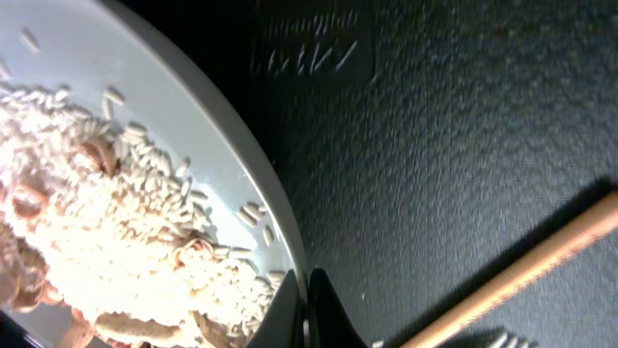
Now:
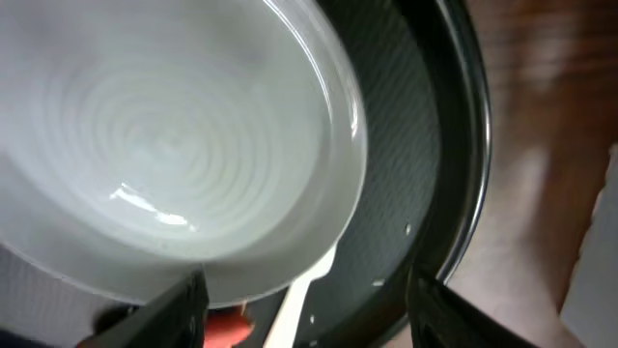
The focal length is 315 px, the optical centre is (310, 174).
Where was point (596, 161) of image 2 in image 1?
out of view
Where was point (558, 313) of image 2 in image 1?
out of view
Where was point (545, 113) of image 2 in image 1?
out of view
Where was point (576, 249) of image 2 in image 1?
out of view
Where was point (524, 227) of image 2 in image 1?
out of view
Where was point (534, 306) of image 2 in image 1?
out of view
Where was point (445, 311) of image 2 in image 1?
on the gripper
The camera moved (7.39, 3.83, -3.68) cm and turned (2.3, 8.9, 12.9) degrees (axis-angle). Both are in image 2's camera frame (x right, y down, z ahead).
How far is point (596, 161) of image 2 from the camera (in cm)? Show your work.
Match in image 1: out of view, so can't triangulate
Depth by eye ≈ 17.7 cm
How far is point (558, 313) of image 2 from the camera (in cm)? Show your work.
Match in image 1: out of view, so can't triangulate
Depth by eye ≈ 25.2 cm
